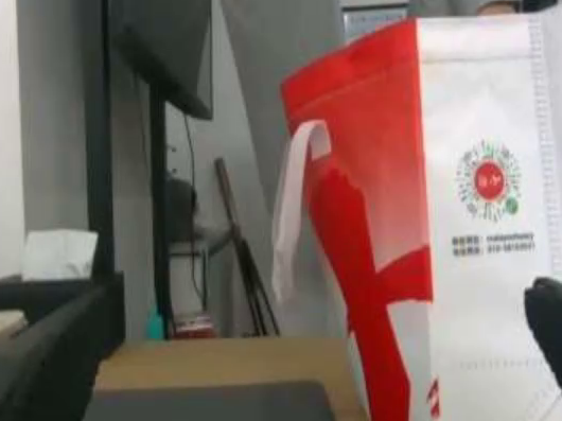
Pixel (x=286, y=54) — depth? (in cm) That's 182.5 centimetres.
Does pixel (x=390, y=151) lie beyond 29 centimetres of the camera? yep
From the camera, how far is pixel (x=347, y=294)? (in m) The camera is 0.435 metres from pixel (x=347, y=294).
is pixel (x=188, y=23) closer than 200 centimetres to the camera yep
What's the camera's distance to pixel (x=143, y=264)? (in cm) Close to 150.6 centimetres.
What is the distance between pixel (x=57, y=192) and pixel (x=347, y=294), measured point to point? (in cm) Best guess: 79.3 centimetres.
